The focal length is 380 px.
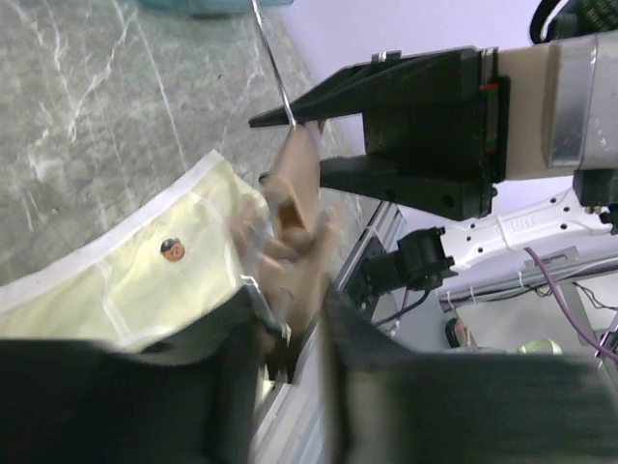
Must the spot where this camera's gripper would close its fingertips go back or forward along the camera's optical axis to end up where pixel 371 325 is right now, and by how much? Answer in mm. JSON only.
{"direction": "back", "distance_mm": 58}

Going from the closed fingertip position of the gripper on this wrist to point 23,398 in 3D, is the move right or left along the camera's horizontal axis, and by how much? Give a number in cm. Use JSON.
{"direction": "left", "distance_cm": 1.7}

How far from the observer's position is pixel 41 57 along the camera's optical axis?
0.315 meters

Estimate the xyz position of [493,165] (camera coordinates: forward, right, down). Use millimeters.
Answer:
(182, 90, -33)

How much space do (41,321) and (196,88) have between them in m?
0.323

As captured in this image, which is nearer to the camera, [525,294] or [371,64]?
[371,64]

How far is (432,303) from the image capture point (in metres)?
0.863

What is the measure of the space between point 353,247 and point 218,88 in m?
0.331

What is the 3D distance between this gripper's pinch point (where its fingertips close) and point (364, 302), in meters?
0.471

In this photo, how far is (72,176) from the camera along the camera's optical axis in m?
0.304

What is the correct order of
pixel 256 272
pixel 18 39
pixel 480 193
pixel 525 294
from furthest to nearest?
pixel 525 294, pixel 18 39, pixel 480 193, pixel 256 272

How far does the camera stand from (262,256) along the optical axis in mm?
110

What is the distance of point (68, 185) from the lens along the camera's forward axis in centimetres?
29.9

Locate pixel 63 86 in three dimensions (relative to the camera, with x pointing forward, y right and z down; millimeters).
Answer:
(322, -211, -128)

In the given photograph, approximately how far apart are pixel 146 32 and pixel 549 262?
80.3cm

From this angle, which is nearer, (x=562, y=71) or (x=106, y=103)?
(x=562, y=71)

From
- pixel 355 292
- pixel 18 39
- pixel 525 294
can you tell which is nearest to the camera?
pixel 18 39

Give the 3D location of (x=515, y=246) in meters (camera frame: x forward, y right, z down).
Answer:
(0.501, 0.277, 0.017)

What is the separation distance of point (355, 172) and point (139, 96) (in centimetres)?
28.7

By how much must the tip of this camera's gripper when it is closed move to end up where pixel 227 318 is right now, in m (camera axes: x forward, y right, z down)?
(-0.055, -0.014, 0.003)

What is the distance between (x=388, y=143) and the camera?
22.9 centimetres

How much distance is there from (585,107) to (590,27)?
98 millimetres

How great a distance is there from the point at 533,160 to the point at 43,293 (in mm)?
297

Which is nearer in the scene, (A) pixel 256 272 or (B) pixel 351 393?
(B) pixel 351 393

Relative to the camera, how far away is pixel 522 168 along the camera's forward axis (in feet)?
0.564

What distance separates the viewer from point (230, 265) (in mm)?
405

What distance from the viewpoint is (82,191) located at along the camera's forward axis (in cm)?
30.6
